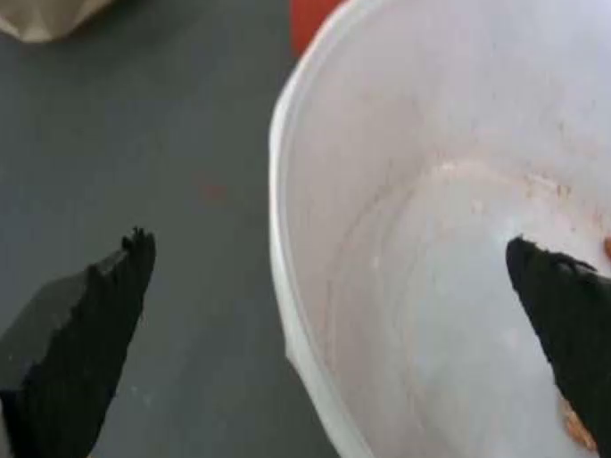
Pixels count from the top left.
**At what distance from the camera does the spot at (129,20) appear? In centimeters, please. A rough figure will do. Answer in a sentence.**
It's 35 cm away.

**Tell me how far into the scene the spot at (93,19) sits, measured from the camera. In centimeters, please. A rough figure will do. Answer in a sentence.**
The spot at (93,19) sits about 35 cm away.

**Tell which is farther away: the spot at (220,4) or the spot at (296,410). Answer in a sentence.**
I'd go with the spot at (220,4).

